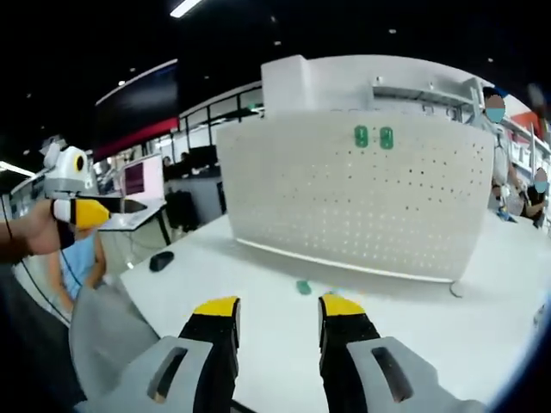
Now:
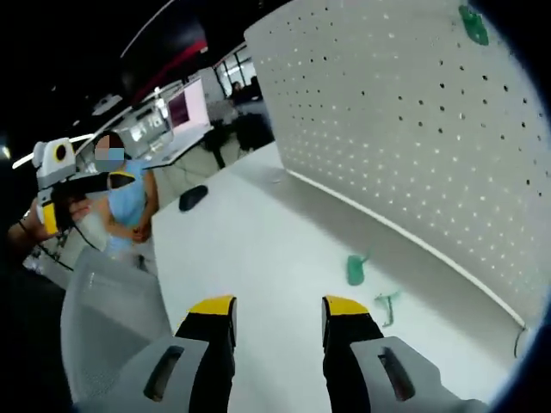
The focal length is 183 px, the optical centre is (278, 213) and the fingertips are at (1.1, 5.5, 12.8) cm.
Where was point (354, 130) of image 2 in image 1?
[288, 209]
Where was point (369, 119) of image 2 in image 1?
[299, 201]
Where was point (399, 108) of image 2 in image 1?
[320, 194]
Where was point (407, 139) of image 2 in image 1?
[326, 210]
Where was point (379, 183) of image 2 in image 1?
[316, 239]
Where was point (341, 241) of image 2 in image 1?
[289, 275]
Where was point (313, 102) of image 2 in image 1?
[260, 193]
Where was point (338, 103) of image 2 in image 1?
[276, 193]
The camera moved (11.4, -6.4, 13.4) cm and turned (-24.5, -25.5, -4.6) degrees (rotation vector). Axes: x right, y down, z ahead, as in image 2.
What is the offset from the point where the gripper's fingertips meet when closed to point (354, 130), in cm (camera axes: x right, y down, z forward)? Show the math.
In image 1: (288, 209)
Lens distortion: too large to triangulate
Depth by eye ≈ 22.5 cm
Right of the camera ≈ 10.7 cm
Down from the camera ≈ -11.8 cm
Offset = (right, down, depth) - fingertips = (10.7, -11.8, 22.5) - (1.1, 5.5, 12.8) = (9.6, -17.3, 9.7) cm
If I closed now, would that point be between the fingertips? no
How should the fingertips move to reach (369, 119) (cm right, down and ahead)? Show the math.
In image 1: (299, 201)
Lens distortion: too large to triangulate
Depth by eye ≈ 19.2 cm
Right of the camera ≈ 11.7 cm
Down from the camera ≈ -12.2 cm
Offset = (right, down, depth) - fingertips = (11.7, -12.2, 19.2) - (1.1, 5.5, 12.8) = (10.6, -17.7, 6.4) cm
If I closed now, would that point be between the fingertips? no
